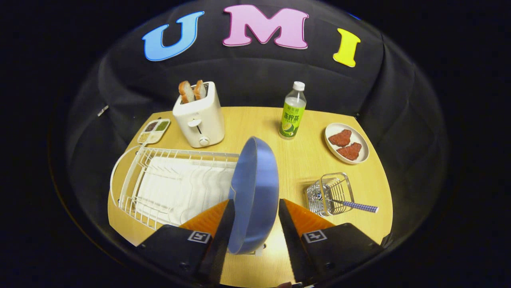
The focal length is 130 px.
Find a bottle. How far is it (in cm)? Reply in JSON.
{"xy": [295, 102], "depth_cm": 32.6}
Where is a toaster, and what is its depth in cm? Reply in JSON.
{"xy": [197, 114], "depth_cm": 30.2}
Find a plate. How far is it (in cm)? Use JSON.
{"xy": [336, 127], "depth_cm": 46.4}
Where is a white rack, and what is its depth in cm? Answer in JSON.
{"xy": [176, 184], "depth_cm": 31.1}
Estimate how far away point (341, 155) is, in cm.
37.8
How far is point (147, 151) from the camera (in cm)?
36.6
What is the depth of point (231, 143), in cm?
42.7
